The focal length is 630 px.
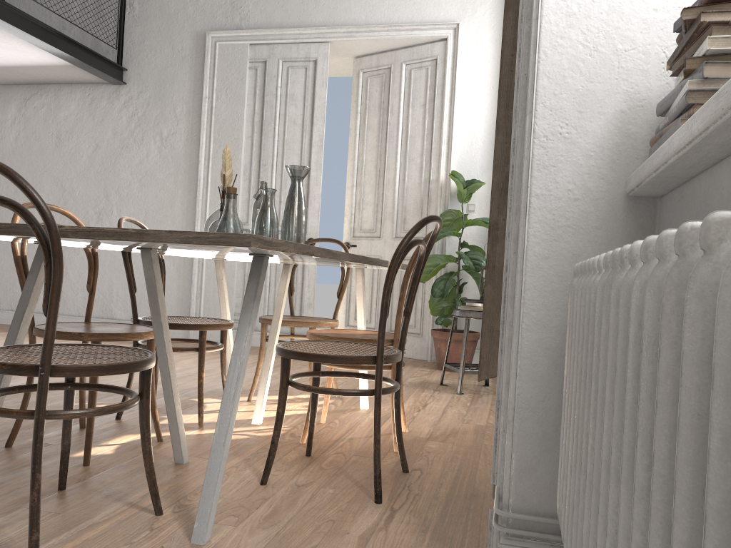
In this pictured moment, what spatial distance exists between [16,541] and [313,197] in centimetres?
447

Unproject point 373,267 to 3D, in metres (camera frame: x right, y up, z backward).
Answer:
(0.04, 0.06, -3.26)

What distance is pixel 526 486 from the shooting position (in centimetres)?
142

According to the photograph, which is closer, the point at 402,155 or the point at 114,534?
the point at 114,534

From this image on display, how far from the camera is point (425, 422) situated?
10.3ft

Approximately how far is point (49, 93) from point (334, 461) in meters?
5.69

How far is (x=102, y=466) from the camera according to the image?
2167 millimetres

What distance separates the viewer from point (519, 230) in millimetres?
1445

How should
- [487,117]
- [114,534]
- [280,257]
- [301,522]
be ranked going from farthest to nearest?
[487,117], [280,257], [301,522], [114,534]

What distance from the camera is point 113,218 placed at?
20.4 ft

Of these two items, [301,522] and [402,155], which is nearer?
[301,522]

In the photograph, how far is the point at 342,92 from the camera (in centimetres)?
4492

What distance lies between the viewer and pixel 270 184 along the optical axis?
588 cm

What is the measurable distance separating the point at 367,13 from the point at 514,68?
4.01m

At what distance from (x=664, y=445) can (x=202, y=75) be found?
20.4 feet

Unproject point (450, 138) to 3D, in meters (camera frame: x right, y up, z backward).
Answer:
(0.73, 1.21, -5.45)

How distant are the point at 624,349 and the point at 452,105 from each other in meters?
5.09

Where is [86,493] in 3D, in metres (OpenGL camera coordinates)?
(-0.84, -0.64, -1.91)

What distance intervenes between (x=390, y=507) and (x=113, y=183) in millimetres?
5268

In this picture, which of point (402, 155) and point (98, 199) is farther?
point (98, 199)

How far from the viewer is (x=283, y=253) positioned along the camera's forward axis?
1693mm

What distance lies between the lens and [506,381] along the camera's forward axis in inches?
59.4

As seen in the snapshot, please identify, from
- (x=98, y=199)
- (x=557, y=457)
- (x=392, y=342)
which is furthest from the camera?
(x=98, y=199)
